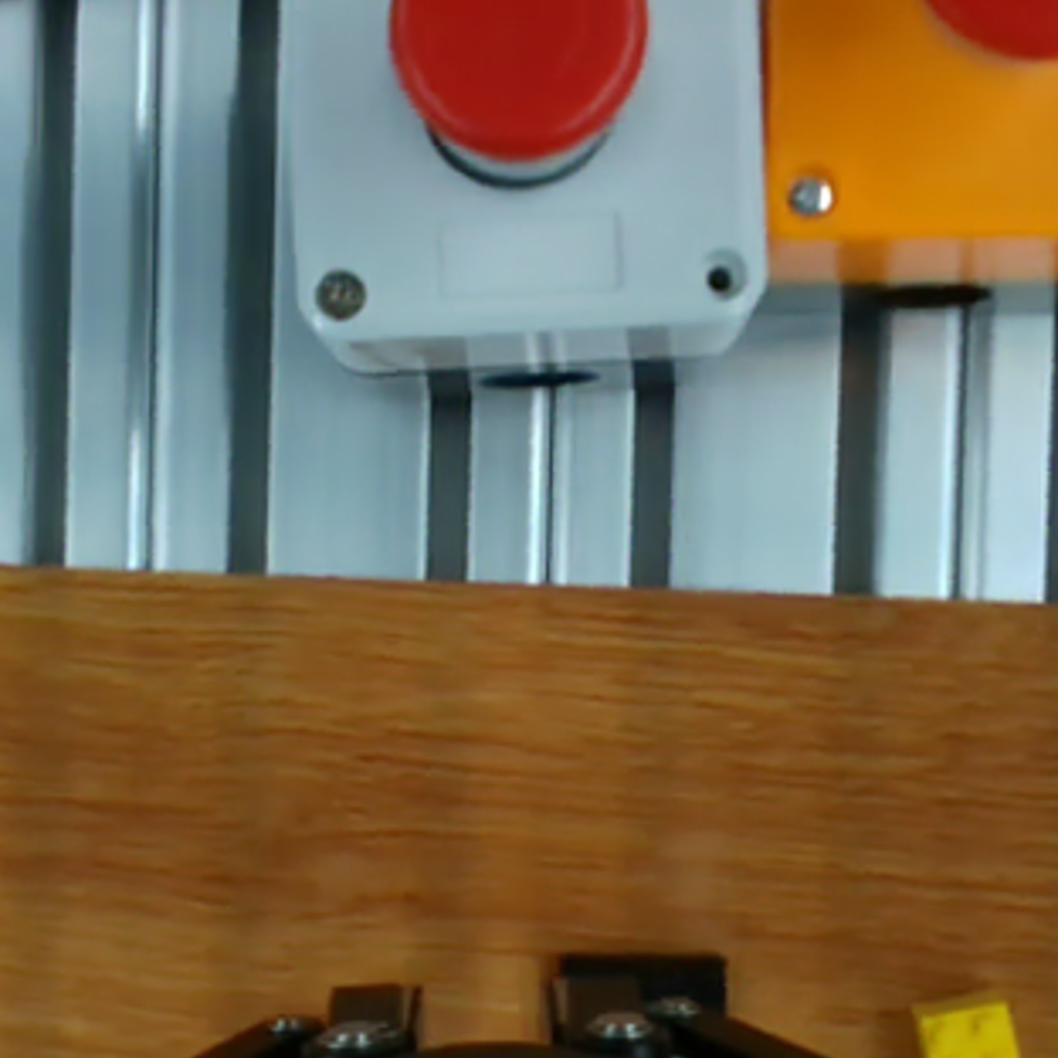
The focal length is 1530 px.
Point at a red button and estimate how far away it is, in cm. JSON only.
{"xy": [520, 52], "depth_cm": 20.3}
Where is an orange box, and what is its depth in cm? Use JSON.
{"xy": [1008, 167], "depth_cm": 23.4}
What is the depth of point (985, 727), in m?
0.297
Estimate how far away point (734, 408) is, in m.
0.300
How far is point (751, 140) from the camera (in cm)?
23.1
